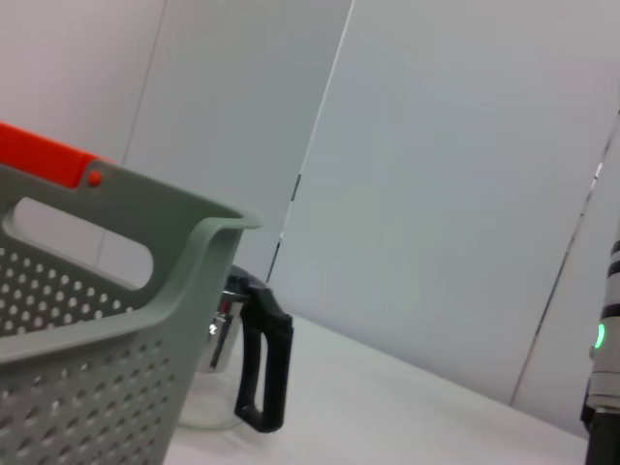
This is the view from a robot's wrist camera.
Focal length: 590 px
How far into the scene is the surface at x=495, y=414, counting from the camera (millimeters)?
744
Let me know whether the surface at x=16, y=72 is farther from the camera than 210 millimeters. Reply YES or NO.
YES.
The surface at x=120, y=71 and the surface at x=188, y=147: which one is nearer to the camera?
surface at x=120, y=71
